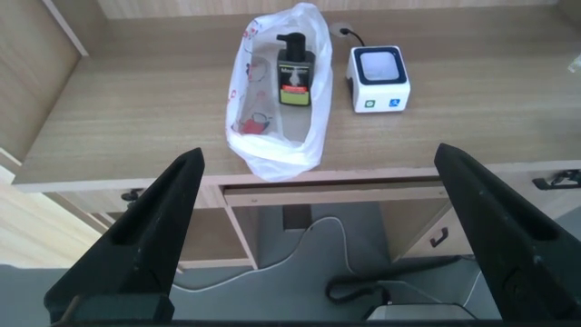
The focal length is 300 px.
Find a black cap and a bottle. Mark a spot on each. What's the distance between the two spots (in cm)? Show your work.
Black cap: at (295, 40), depth ≈ 46.7 cm
Bottle: at (295, 63), depth ≈ 49.2 cm
Difference in the image plane ≈ 2.7 cm
Depth difference = 49.2 - 46.7 = 2.5 cm
Total distance = sqrt(difference in the image plane^2 + depth difference^2) = sqrt(2.7^2 + 2.5^2) = 3.7 cm
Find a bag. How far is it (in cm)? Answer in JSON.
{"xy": [259, 140], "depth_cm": 42.0}
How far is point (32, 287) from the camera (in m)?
1.127
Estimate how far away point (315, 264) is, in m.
1.113
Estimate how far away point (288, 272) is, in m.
1.100
